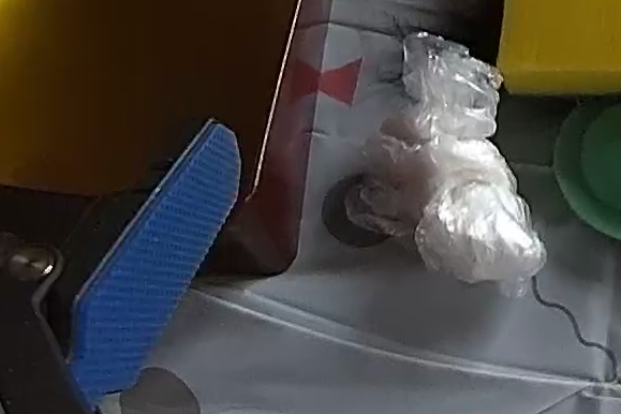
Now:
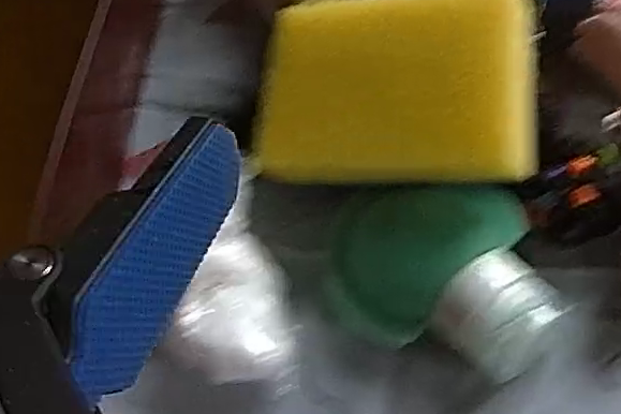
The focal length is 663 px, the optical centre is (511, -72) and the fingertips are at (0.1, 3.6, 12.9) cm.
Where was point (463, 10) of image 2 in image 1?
out of view
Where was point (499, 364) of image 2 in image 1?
out of view
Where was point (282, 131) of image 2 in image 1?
[522, 42]
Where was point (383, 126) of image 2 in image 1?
out of view
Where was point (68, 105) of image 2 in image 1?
[299, 7]
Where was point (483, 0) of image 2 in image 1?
out of view
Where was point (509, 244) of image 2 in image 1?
out of view
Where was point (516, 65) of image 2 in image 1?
out of view
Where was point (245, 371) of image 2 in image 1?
[506, 266]
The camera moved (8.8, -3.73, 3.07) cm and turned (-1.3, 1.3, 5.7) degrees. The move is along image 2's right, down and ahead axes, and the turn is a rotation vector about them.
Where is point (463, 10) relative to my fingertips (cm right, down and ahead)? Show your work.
In image 1: out of view, so can't triangulate
Depth by eye ≈ 23.2 cm
Right of the camera = (x − centre x) × depth / focal length = (463 − 511) × 23.2 / 663 = -1.7 cm
Down from the camera = (y − centre y) × depth / focal length = (10 − (-72)) × 23.2 / 663 = 2.9 cm
Offset = (right, down, depth) − fingertips = (-1.7, 2.9, 23.2) − (0.1, 3.6, 12.9) = (-1.8, -0.7, 10.3) cm
Would the fingertips close on that exact spot? no
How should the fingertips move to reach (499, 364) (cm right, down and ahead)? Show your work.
In image 1: out of view, so can't triangulate
Depth by eye ≈ 18.3 cm
Right of the camera ≈ -0.4 cm
Down from the camera ≈ 14.3 cm
Offset = (right, down, depth) − fingertips = (-0.4, 14.3, 18.3) − (0.1, 3.6, 12.9) = (-0.5, 10.7, 5.4) cm
Would the fingertips close on that exact spot? no
